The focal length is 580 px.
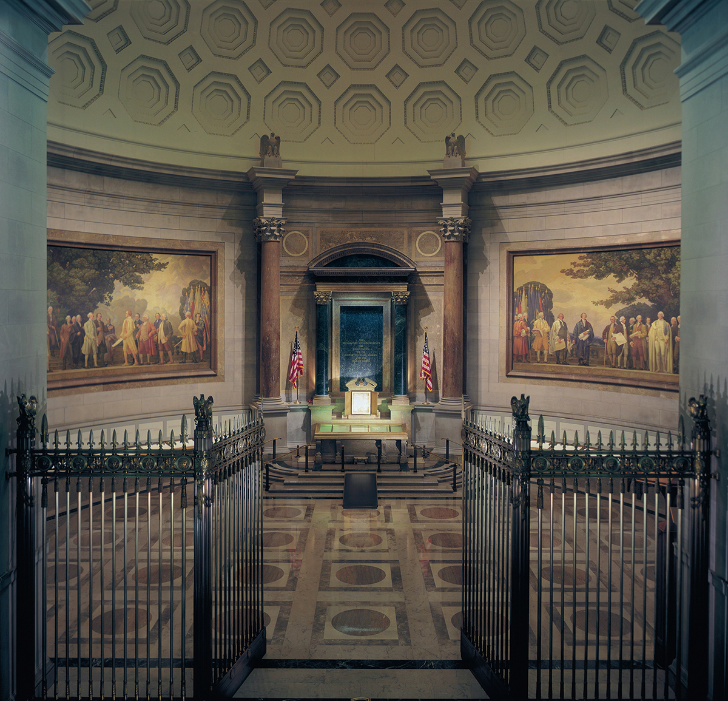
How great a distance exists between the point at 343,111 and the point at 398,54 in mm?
2171

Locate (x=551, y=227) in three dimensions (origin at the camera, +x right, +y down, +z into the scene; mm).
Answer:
(4970, -3270, 15320)

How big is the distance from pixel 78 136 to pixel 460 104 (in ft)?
32.8

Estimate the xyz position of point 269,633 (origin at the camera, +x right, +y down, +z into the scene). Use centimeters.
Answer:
(-114, 339, 691)

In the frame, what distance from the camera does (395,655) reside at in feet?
21.1

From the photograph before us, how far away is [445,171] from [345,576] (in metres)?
10.8

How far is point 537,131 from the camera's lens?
51.3 ft

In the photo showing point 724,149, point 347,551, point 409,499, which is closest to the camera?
point 724,149

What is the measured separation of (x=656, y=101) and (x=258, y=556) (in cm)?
1337

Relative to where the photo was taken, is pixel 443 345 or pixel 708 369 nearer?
pixel 708 369

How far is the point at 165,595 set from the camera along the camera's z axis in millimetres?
7863

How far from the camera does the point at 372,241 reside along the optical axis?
16203 mm

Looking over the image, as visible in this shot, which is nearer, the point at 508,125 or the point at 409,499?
the point at 409,499

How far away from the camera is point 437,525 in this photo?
10539mm

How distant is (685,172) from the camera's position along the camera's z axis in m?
5.55

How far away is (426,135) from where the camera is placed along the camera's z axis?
54.3ft

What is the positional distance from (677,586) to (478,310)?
11.0m

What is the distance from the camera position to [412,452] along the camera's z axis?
15.5 metres

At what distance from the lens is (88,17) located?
13.6 m

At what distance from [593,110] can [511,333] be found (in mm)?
6055

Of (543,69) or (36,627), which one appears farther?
(543,69)

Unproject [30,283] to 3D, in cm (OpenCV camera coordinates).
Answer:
(-314, -63, 543)

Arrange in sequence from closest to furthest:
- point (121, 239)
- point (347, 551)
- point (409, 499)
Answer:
point (347, 551) < point (409, 499) < point (121, 239)
